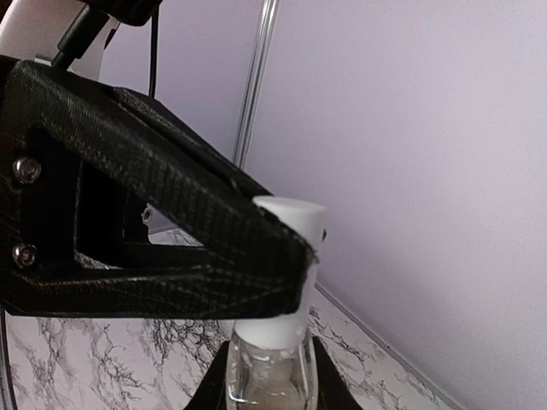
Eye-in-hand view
Prompt: For this image, determine the depth of the spot at column 288, row 210.
Response: 54 mm

Prompt: depth of the spot at column 288, row 103
Response: 743 mm

Prompt: What distance is the spot at column 194, row 49 from the camera at?
Response: 654 mm

Prompt: i need the depth for the spot at column 250, row 101
Response: 829 mm

